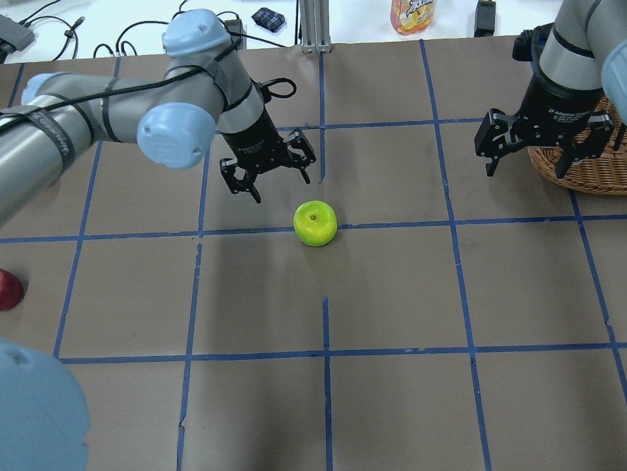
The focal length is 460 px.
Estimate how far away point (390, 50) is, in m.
1.06
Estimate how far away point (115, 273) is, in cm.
86.8
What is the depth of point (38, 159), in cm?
43.5
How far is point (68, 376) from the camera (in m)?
0.26
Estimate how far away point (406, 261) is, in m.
0.84
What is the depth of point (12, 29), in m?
1.23
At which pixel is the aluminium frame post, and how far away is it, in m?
(315, 24), 0.995 m
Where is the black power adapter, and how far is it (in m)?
(485, 11), 1.174 m
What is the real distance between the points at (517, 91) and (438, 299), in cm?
51.2
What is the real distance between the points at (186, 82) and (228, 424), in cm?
53.5
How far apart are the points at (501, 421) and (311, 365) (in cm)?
31.4
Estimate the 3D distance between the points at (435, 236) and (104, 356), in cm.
63.7
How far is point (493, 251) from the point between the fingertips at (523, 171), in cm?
25.2
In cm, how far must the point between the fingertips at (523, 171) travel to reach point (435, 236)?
26.1
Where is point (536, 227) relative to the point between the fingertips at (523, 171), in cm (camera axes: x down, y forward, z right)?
7.4, 23.4, 13.2
